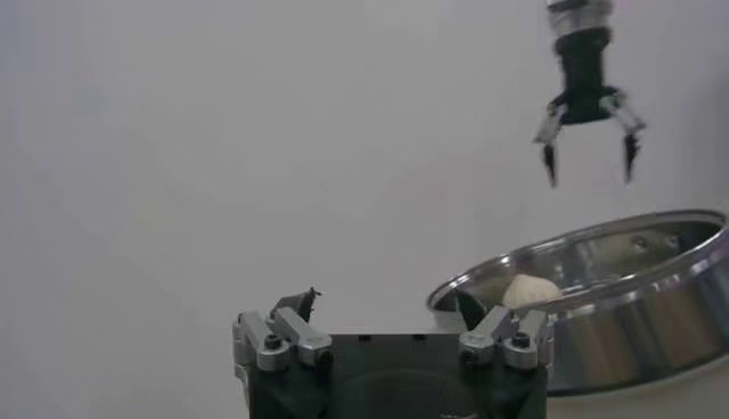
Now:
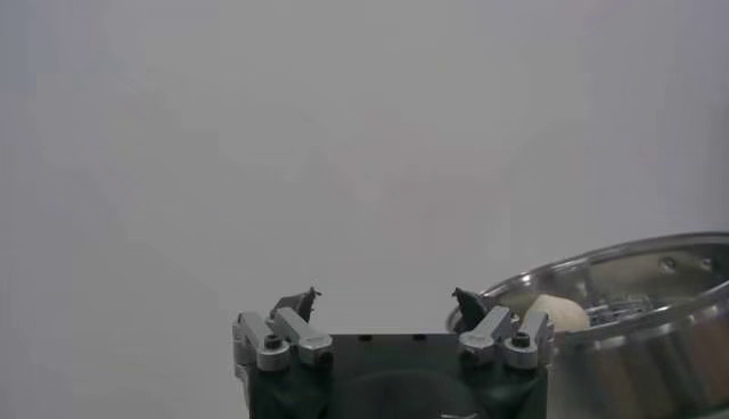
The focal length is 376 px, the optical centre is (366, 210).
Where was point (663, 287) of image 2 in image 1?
[633, 265]
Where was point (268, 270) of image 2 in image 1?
[250, 256]
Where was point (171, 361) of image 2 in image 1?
[152, 348]
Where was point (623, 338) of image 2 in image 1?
[593, 307]
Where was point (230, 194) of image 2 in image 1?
[211, 179]
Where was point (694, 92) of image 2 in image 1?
[667, 82]
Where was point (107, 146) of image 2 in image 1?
[82, 130]
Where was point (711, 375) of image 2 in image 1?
[672, 338]
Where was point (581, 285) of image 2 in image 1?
[558, 267]
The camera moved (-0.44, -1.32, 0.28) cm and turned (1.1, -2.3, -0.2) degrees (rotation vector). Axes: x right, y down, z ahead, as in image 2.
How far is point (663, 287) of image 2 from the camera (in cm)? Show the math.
In image 1: (633, 265)
Lens distortion: small
Corrected for the turn = (633, 265) rotated by (-1.1, 2.3, 0.2) degrees = (657, 275)
Disparity in y = 275 − 287 = -12 px
Pixels from centre = 275 − 210 = 65 px
Depth = (focal length × move down − pixels from centre × move ahead) / disparity = (376 × (-1.32) − 65 × 0.28) / (-12) = (-496.32 − 18.2) / (-12) = -514.52 / (-12) = 42.9 cm
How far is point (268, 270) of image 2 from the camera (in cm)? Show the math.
In image 1: (250, 256)
Lens distortion: small
Corrected for the turn = (250, 256) rotated by (-1.1, 2.3, 0.2) degrees = (266, 262)
Disparity in y = 262 − 270 = -8 px, too small to triangulate
Depth by eye ≈ 64.2 cm
